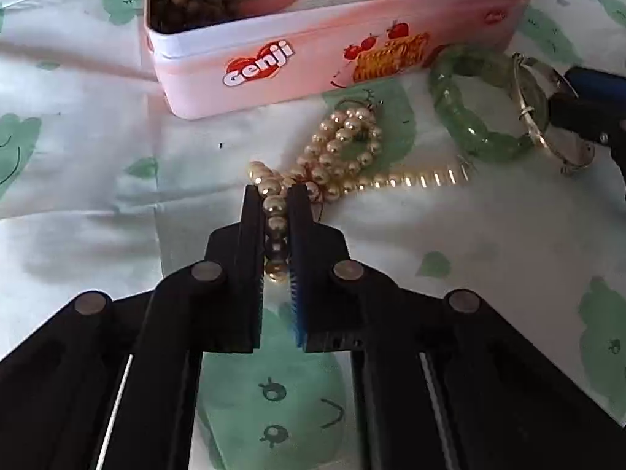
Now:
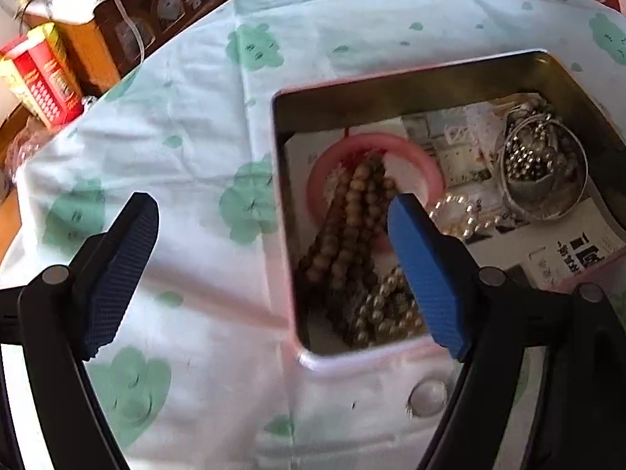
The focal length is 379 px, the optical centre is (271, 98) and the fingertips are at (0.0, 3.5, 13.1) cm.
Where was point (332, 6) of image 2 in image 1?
out of view
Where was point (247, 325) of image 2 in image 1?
[116, 77]
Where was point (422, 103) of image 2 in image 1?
out of view
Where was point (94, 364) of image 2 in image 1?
out of view
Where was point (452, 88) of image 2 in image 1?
out of view
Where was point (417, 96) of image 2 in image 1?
out of view
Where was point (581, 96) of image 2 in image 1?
out of view
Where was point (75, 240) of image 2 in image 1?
out of view
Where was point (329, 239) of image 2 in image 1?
out of view
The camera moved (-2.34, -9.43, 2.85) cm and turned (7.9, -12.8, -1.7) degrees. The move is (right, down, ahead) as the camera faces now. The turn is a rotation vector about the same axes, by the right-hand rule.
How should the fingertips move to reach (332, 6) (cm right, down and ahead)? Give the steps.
In image 1: out of view, so can't triangulate
Estimated depth ≈ 35.1 cm
Right of the camera ≈ 5.9 cm
Down from the camera ≈ -8.8 cm
Offset = (right, down, depth) − fingertips = (5.9, -8.8, 35.1) − (0.0, 3.5, 13.1) = (5.9, -12.3, 22.0) cm
Between the fingers? no
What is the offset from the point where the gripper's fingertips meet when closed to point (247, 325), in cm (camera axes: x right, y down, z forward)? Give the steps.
In image 1: (116, 77)
Lens distortion: too large to triangulate
Estimated depth ≈ 15.7 cm
Right of the camera ≈ -1.1 cm
Down from the camera ≈ 10.8 cm
Offset = (right, down, depth) − fingertips = (-1.1, 10.8, 15.7) − (0.0, 3.5, 13.1) = (-1.1, 7.3, 2.6) cm
Between the fingers? no
